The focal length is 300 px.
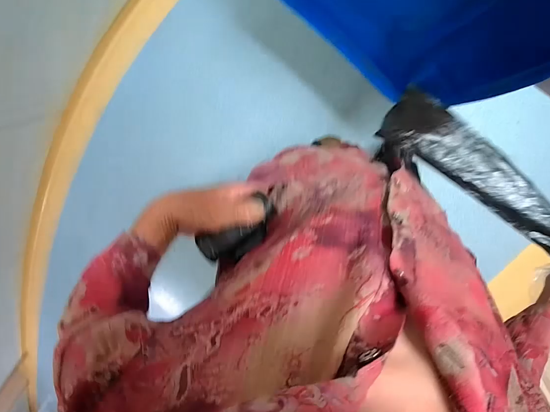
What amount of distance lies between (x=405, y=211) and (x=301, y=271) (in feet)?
0.48

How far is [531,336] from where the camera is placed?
287 millimetres

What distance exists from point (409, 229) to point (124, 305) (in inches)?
12.25

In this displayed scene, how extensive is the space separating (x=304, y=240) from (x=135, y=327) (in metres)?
0.17

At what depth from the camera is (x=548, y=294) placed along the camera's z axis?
0.32m

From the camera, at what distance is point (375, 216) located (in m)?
0.28

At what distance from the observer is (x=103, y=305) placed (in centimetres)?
28.0

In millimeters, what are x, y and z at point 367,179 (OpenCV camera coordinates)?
(112, -33, 359)

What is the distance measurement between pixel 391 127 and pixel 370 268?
0.26m

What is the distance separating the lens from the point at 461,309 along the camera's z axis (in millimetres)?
192

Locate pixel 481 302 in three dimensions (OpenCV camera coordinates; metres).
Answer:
(0.182, 0.086, 0.215)

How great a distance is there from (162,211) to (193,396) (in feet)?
0.69

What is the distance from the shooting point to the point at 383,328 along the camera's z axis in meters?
0.17

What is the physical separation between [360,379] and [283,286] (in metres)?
0.10

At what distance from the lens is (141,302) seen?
1.017 ft

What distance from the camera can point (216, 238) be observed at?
0.34 m

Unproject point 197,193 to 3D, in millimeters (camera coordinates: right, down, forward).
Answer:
(-83, -14, 317)

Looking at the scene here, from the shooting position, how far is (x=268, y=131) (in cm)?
113.2
